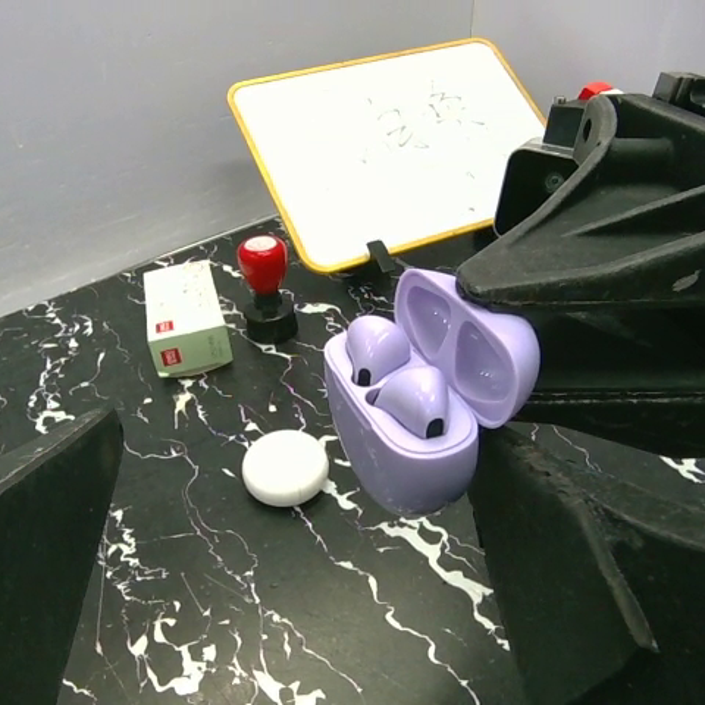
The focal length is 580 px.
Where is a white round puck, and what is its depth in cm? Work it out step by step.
Pixel: (284, 470)
Edges: (243, 468), (328, 468)
Apparent size = 328 - 243 = 85 px
Physical size ~ 4.8 cm
Depth = focal length * physical size / apparent size = 580 * 4.8 / 85 = 32.8 cm
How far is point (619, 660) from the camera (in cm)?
7.6
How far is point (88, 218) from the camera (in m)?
0.553
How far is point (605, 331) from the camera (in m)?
0.152
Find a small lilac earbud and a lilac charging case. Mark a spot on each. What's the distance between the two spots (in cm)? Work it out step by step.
Small lilac earbud: at (414, 395), depth ~ 11.4 cm
Lilac charging case: at (486, 353), depth ~ 11.8 cm
Gap in the image plane ~ 1.8 cm
Depth gap = 11.8 - 11.4 = 0.4 cm
Distance = sqrt(gap in the image plane**2 + depth gap**2) = sqrt(1.8**2 + 0.4**2) = 1.8 cm
